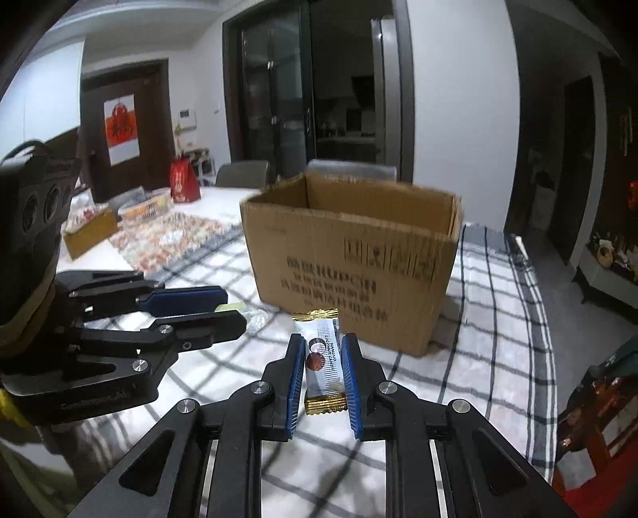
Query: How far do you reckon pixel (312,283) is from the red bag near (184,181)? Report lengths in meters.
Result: 0.894
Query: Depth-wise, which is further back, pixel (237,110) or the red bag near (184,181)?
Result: pixel (237,110)
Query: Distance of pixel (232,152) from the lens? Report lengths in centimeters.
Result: 187.9
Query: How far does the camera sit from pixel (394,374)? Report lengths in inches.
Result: 9.4
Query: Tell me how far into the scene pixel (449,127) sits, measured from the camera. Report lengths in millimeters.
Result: 1006
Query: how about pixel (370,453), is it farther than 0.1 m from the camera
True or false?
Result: True
